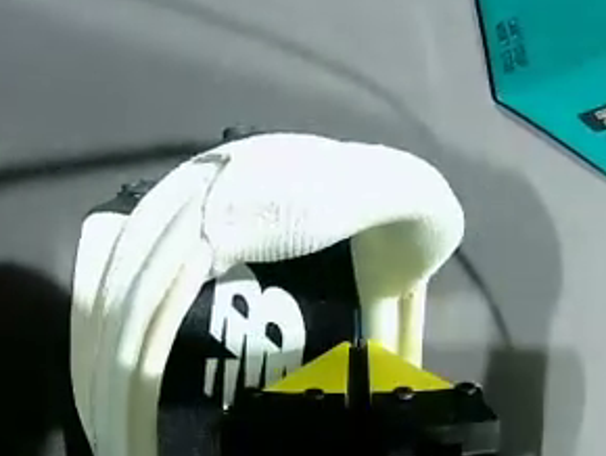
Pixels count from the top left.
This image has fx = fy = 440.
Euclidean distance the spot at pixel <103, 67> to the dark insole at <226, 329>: 0.12m.
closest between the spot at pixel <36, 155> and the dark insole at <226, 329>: The dark insole at <226, 329>.
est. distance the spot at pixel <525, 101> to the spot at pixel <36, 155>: 0.35m.
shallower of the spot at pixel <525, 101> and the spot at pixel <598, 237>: The spot at pixel <525, 101>.
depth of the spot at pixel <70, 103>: 0.16m.
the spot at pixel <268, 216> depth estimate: 0.09m.
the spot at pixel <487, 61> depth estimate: 0.34m.
